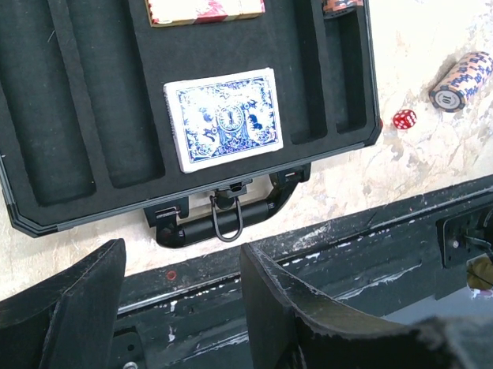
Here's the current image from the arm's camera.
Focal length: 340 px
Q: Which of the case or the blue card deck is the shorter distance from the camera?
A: the case
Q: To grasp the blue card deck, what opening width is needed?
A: 0.065 metres
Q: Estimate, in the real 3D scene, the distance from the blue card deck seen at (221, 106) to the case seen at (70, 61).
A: 0.111 metres
